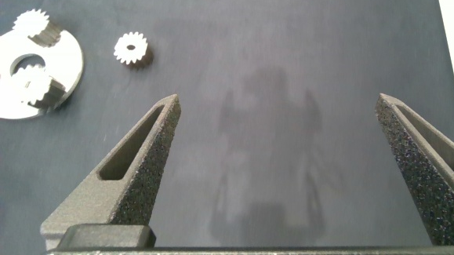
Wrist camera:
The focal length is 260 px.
Prompt: Tell me how wide the loose smaller gear is.
Response: 42mm.

Prompt: Could you estimate how far the disc is from the camera?
Response: 350mm.

